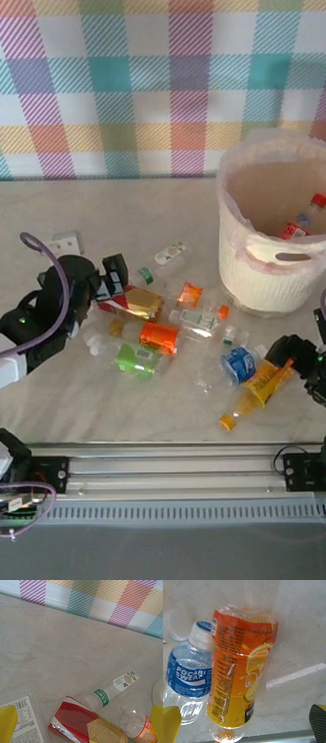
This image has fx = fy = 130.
From the camera, how far is the red snack package at (78, 722)? Report lengths in centimeters. Answer in JSON.
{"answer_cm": 23.0}

If I want the fingers aimed exactly at the red snack package at (78, 722), how do I shift them without going forward? Report lengths in centimeters. Answer in JSON. Use signs: + is right and up.
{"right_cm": -0.9, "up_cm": -12.3}

